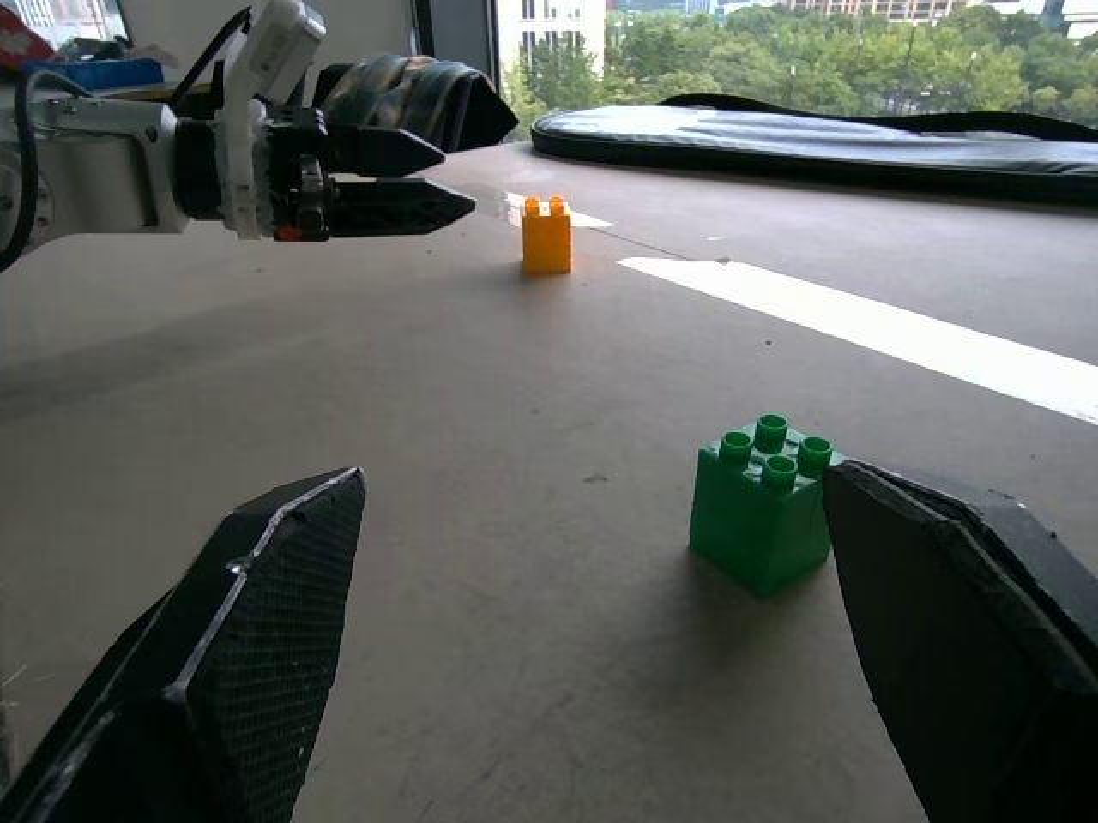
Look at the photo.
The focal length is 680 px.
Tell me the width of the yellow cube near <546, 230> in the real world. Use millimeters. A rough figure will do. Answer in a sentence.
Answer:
Side to side, the width of the yellow cube near <546, 230> is about 29mm.
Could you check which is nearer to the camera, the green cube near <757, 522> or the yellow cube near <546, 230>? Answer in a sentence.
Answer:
Checking the green cube near <757, 522> against the yellow cube near <546, 230>, the one with less depth is the green cube.
